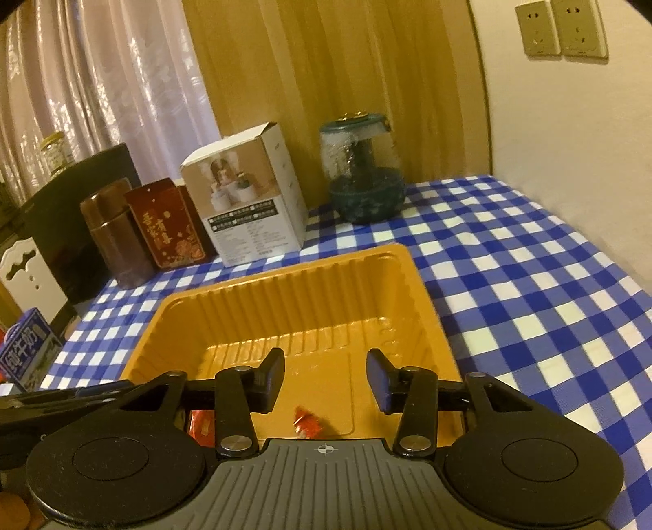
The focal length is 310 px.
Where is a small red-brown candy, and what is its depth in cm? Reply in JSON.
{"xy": [308, 422], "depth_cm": 21.3}
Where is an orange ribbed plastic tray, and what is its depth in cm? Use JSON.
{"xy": [294, 294], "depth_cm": 30.4}
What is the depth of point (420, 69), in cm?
43.2
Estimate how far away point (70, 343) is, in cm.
39.9
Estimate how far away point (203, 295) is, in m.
0.31
